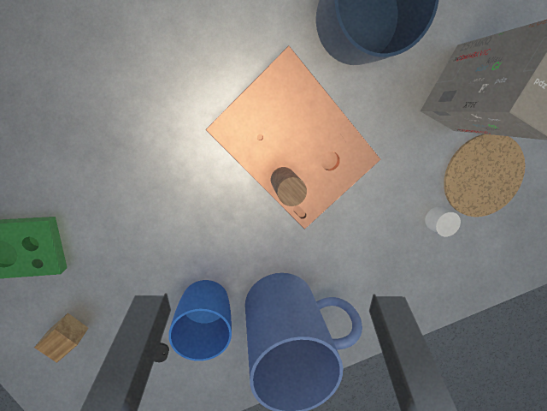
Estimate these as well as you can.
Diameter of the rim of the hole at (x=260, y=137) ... 0.6 cm
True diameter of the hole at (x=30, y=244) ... 1.6 cm
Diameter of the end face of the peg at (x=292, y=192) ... 2.7 cm
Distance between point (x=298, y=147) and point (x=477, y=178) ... 22.2 cm
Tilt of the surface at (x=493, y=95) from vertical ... 0 deg
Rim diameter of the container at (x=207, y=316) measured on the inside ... 5.8 cm
